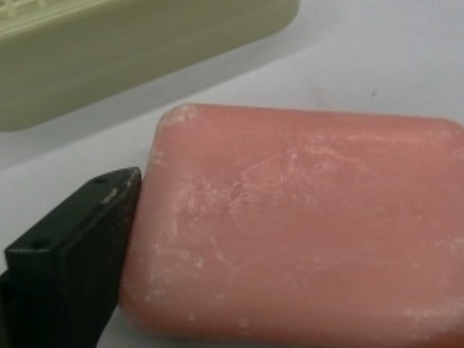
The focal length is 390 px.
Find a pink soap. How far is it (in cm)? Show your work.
Location: (310, 244)
Opposite edges: (310, 347), (326, 114)
Size in pixels = sqrt((326 - 310)^2 + (347 - 114)^2) = 234 px
True size ≈ 4.7 cm
Distance = focal length * true size / size in pixels = 390 * 4.7 / 234 = 7.8 cm
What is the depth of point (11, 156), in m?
0.120
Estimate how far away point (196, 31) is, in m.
0.123
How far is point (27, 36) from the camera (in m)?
0.101
